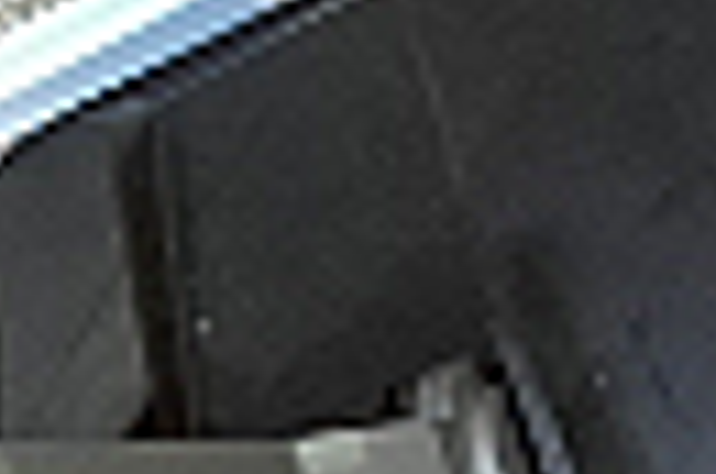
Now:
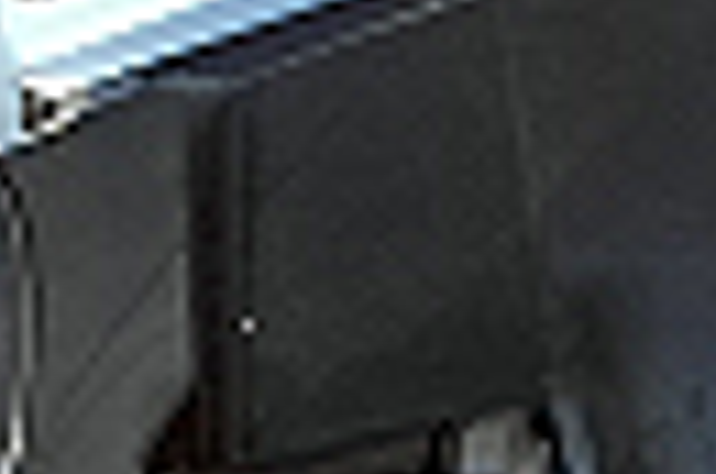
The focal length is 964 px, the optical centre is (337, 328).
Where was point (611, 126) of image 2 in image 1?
[518, 83]
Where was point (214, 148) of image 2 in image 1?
[143, 167]
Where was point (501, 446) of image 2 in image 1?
[451, 390]
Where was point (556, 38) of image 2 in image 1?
[455, 9]
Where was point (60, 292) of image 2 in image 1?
[8, 327]
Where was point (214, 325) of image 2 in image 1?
[165, 336]
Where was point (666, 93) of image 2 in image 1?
[566, 44]
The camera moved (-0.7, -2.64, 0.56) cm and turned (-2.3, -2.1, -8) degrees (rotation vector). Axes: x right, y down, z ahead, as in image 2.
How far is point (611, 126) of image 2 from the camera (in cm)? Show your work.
In image 1: (518, 83)
Lens distortion: small
Without the rotation = (518, 83) rotated by (2.3, 2.1, 8) degrees = (593, 70)
Parallax in y = 70 − 126 = -56 px
Pixels from centre = 70 − 328 = -258 px
Depth = (focal length × move down − pixels from centre × move ahead) / parallax = (964 × (-2.64) − (-258) × 0.56) / (-56) = (-2544.96 − (-144.48)) / (-56) = -2400.48 / (-56) = 42.9 cm
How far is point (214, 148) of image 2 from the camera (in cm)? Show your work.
In image 1: (143, 167)
Lens distortion: small
Without the rotation = (143, 167) rotated by (2.3, 2.1, 8) degrees = (205, 105)
Parallax in y = 105 − 148 = -43 px
Pixels from centre = 105 − 328 = -223 px
Depth = (focal length × move down − pixels from centre × move ahead) / parallax = (964 × (-2.64) − (-223) × 0.56) / (-43) = (-2544.96 − (-124.88)) / (-43) = -2420.08 / (-43) = 56.3 cm
